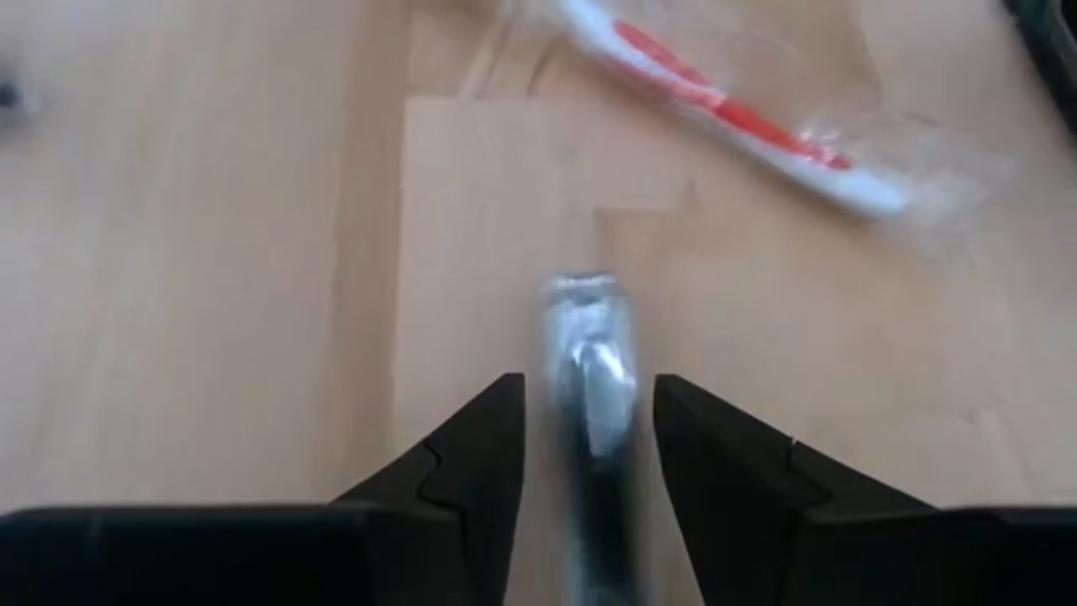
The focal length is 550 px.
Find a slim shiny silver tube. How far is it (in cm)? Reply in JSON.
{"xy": [586, 396], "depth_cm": 10.9}
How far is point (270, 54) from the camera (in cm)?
14.4
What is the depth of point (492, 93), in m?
0.15
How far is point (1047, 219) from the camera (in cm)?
15.2
